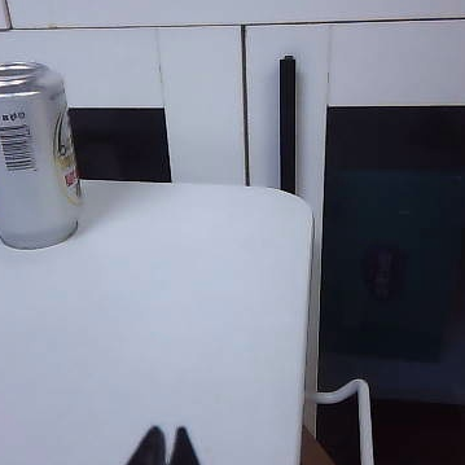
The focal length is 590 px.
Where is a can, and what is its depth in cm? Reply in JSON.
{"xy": [12, 102], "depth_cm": 35.5}
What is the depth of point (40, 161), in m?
0.378
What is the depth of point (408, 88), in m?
0.487
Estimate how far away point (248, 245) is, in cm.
39.9
